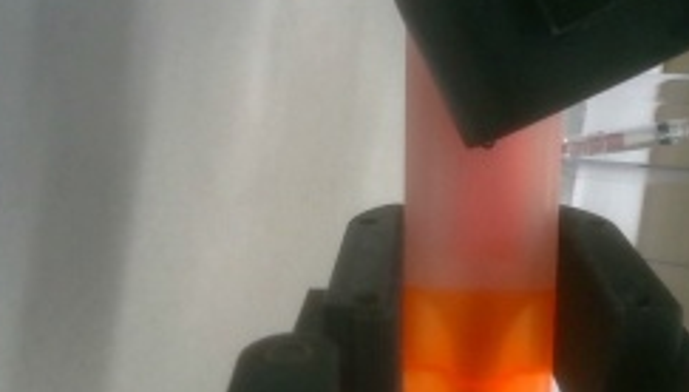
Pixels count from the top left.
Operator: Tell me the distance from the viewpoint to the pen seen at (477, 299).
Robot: ~0.079 meters
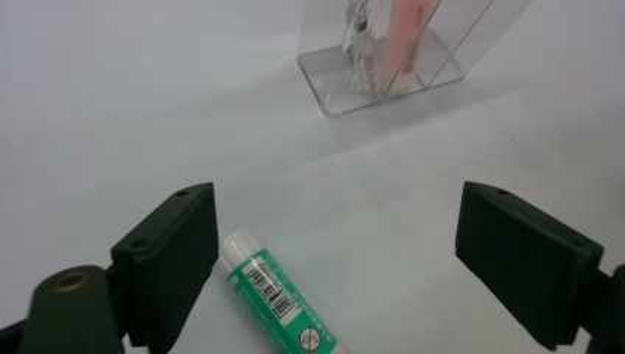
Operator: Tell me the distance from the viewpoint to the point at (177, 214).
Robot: ~0.078 meters
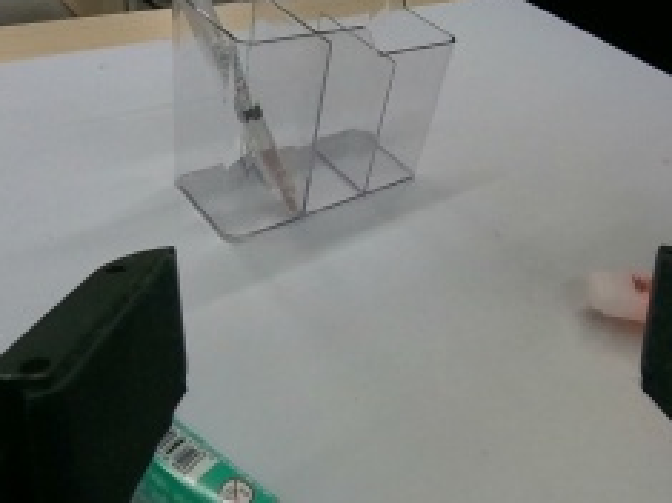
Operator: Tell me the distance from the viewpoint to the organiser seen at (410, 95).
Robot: ~0.309 meters
